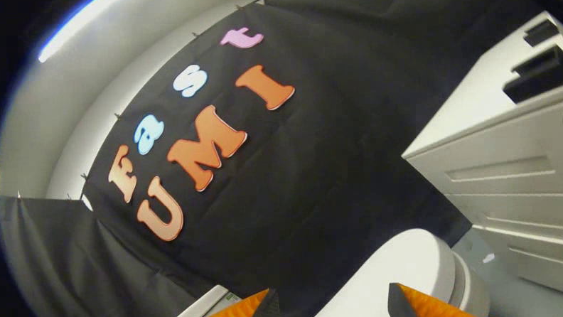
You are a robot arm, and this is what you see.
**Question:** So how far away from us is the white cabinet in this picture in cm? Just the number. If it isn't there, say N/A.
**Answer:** 15.9

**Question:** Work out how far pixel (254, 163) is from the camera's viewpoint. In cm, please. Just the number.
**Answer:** 110.2

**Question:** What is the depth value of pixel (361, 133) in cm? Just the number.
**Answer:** 104.1

